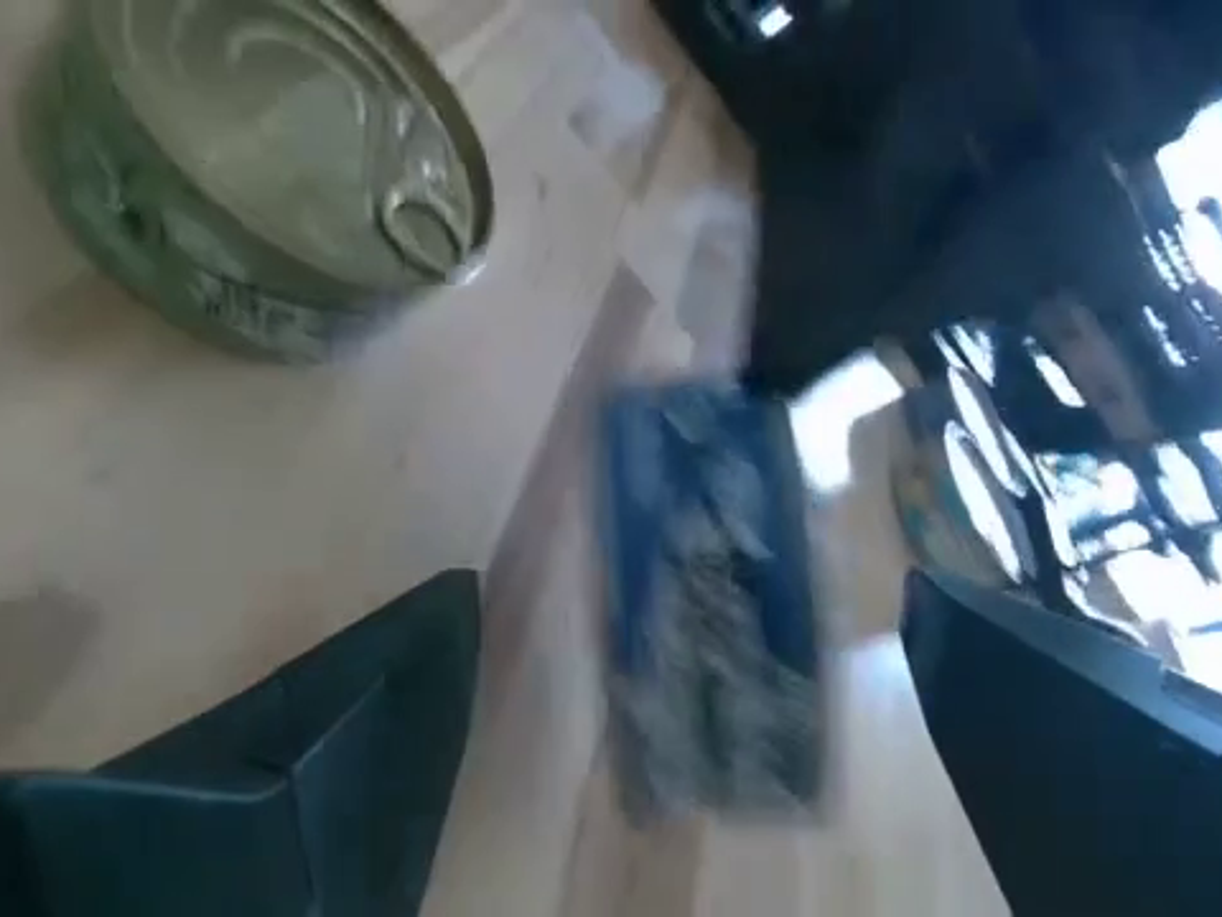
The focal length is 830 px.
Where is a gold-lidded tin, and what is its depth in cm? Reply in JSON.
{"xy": [260, 164], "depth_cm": 14.5}
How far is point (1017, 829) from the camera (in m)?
0.081
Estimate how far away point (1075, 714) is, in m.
0.072
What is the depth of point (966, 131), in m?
0.148
